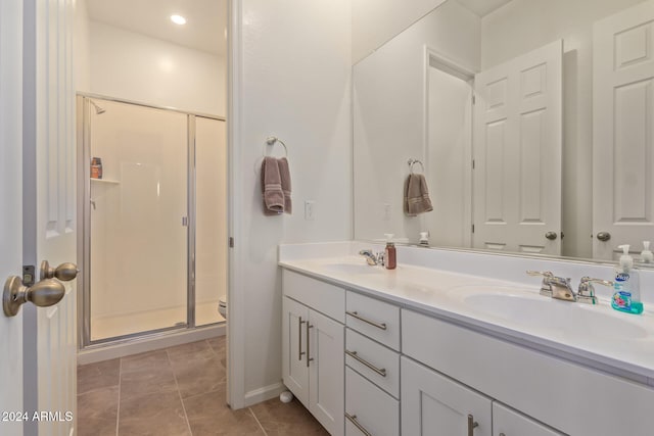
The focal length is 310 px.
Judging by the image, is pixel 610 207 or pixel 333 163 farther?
pixel 333 163

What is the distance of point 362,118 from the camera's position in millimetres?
2043

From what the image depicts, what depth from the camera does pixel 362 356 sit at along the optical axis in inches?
45.5

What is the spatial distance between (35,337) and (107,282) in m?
2.56

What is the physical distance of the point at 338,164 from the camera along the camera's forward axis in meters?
2.04

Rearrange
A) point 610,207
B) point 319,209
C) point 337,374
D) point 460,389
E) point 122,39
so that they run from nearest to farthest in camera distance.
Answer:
point 460,389 → point 610,207 → point 337,374 → point 319,209 → point 122,39

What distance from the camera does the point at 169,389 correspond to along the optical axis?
72.3 inches

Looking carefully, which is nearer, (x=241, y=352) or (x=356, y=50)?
(x=241, y=352)

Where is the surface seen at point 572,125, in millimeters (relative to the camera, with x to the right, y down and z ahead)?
(865, -327, 1076)

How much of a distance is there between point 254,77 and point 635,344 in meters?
1.84

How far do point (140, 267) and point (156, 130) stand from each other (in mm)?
1309

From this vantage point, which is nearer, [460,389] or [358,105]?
[460,389]

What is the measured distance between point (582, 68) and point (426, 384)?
46.2 inches

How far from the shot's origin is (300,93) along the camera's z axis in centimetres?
189

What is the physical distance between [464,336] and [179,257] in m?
2.86

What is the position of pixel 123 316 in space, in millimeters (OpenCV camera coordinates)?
(-1851, 891, 2775)

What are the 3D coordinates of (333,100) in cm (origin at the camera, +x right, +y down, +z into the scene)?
(4, -78, 203)

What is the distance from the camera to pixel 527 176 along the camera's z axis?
120cm

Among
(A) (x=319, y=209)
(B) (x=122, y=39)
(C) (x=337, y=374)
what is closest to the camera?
(C) (x=337, y=374)

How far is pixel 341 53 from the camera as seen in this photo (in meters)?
2.06

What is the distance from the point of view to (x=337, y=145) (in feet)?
6.70

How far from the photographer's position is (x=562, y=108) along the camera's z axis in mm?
1104

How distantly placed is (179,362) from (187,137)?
1.91m
